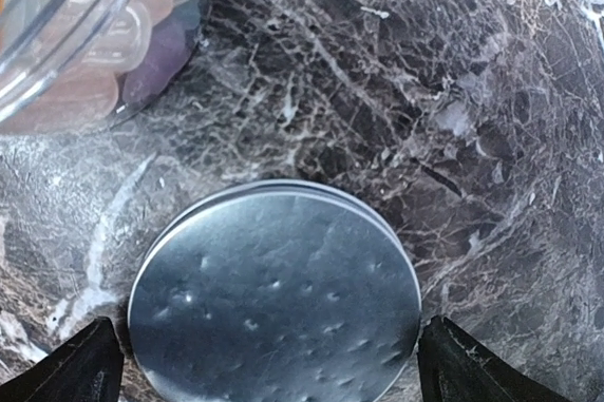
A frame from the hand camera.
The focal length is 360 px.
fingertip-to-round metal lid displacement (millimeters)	right by 1, up by 16 and forward by 2
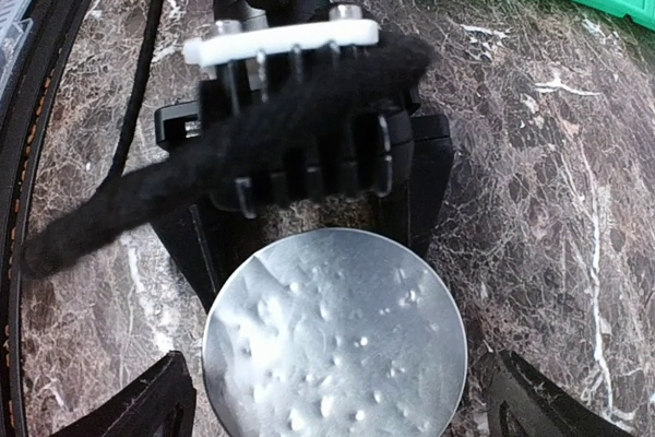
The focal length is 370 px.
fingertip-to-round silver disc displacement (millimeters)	left by 1, up by 2 and forward by 14
